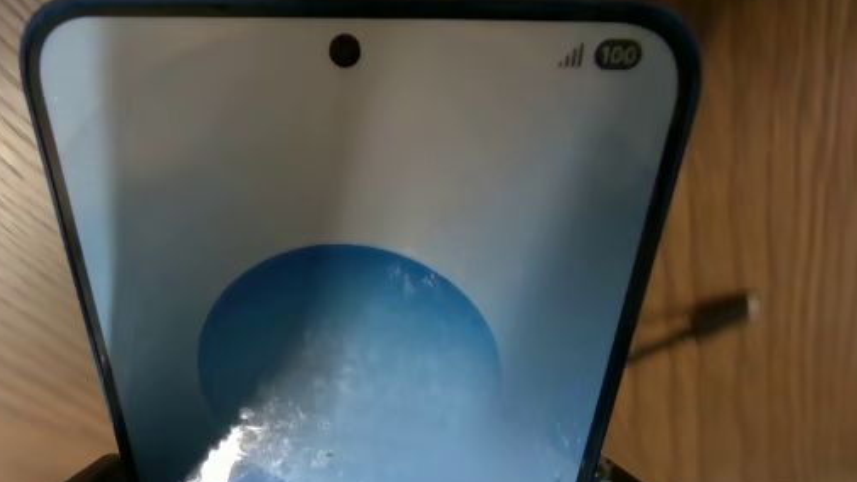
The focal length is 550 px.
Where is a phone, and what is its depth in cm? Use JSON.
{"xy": [362, 177], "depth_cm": 6.4}
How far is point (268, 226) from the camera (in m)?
0.067
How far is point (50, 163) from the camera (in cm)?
6.5
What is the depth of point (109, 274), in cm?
7.1
